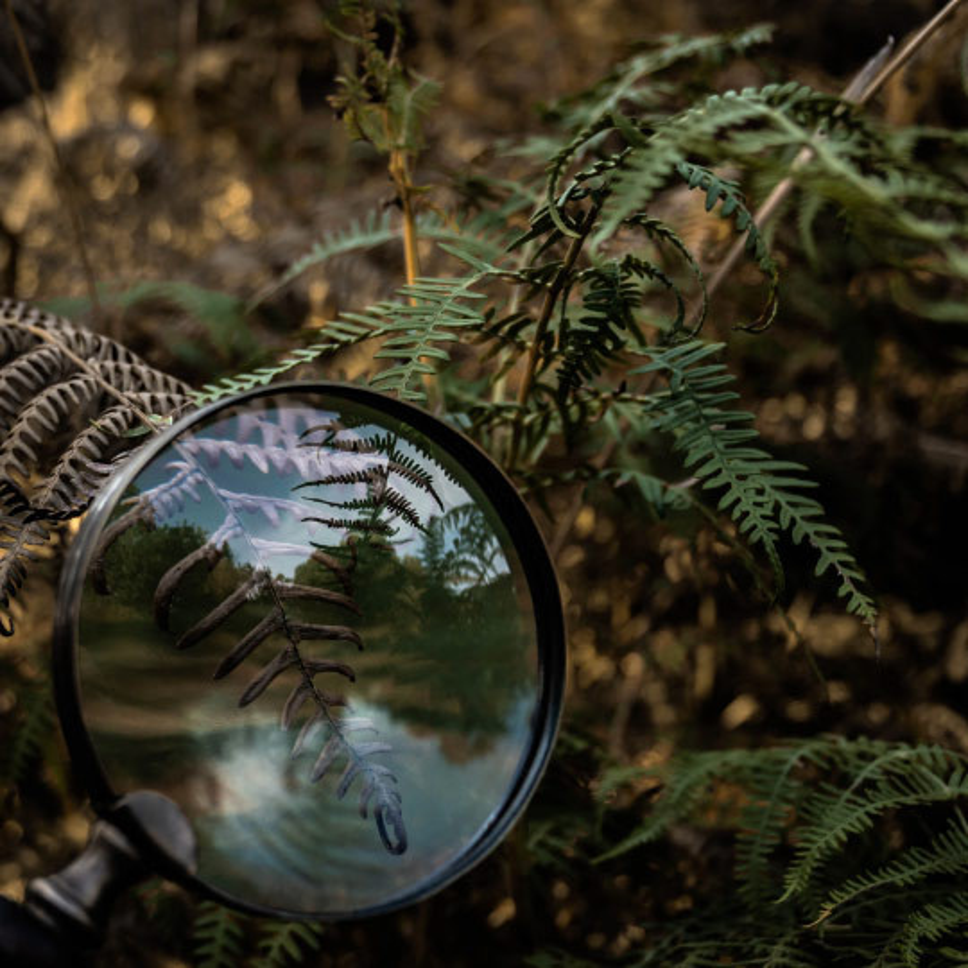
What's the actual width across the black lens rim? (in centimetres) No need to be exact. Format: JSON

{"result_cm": 10}

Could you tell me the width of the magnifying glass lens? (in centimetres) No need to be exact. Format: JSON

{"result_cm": 9}

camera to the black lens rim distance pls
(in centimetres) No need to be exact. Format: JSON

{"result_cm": 25}

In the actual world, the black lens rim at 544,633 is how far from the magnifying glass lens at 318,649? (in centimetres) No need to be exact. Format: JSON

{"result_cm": 5}

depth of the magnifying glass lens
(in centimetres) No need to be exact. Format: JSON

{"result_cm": 23}

